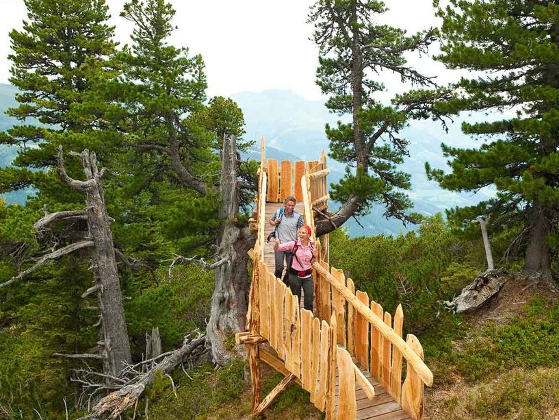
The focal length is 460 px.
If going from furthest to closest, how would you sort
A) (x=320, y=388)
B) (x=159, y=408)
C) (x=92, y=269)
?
(x=92, y=269) → (x=159, y=408) → (x=320, y=388)

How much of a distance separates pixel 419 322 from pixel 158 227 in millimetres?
7496

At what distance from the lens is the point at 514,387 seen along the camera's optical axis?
26.2 feet

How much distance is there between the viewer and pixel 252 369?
29.5ft

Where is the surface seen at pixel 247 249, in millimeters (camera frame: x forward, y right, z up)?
(13451, -929, -1162)

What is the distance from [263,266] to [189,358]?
19.9 feet

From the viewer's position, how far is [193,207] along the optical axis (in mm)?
12513

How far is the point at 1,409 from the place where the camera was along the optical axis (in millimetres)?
11948

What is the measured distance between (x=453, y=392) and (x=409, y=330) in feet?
7.86

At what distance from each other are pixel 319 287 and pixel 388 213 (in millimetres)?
6050

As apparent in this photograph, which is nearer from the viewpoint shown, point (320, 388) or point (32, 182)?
point (320, 388)

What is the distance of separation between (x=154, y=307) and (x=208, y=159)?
21.5 feet

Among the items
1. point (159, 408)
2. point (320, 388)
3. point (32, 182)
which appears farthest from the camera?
point (32, 182)

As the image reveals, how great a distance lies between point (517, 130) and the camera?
1011 cm

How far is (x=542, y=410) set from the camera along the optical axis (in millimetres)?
7343

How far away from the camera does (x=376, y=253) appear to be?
1599 cm

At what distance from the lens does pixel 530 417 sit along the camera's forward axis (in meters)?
7.16

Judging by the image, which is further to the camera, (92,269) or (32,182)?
(32,182)

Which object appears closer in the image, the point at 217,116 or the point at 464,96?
the point at 464,96

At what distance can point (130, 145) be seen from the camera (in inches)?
568

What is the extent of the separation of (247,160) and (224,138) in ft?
5.28

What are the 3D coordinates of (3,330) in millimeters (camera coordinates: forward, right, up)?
(18559, -10929, -4782)

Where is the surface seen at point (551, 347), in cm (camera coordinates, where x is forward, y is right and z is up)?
(904, 549, -278)
